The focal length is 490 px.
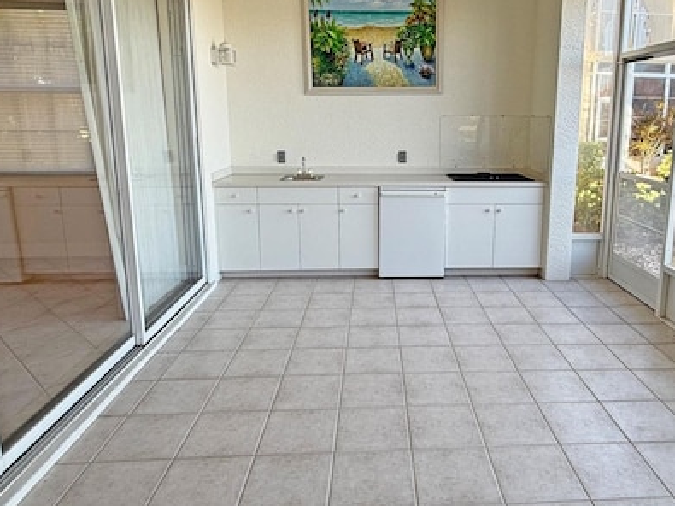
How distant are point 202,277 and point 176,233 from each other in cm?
58

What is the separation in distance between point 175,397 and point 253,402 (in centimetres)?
39

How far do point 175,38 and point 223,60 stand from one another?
57cm

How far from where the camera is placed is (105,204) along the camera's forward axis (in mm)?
2845

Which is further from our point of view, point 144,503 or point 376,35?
point 376,35

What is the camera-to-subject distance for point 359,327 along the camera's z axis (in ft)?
10.7

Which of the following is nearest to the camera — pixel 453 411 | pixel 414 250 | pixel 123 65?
pixel 453 411

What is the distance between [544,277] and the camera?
396cm

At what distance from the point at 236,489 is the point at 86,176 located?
196 cm

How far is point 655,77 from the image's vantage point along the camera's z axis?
315cm

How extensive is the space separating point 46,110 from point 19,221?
72 cm

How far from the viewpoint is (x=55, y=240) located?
3.49 meters

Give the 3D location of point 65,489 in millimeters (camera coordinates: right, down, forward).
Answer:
(-951, 838, 2029)

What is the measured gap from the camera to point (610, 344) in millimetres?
2825

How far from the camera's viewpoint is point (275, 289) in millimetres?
4051

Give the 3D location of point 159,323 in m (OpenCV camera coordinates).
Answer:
(-1.05, 0.42, 3.26)

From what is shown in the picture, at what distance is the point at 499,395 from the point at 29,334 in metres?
2.46

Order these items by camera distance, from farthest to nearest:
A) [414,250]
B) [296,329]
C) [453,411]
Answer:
[414,250] → [296,329] → [453,411]

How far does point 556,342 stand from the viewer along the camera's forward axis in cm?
289

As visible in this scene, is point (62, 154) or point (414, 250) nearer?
point (62, 154)

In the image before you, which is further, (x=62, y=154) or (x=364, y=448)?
(x=62, y=154)

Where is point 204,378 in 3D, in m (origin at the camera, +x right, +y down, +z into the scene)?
(-0.66, 0.64, 2.76)

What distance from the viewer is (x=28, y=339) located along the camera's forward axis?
286 cm
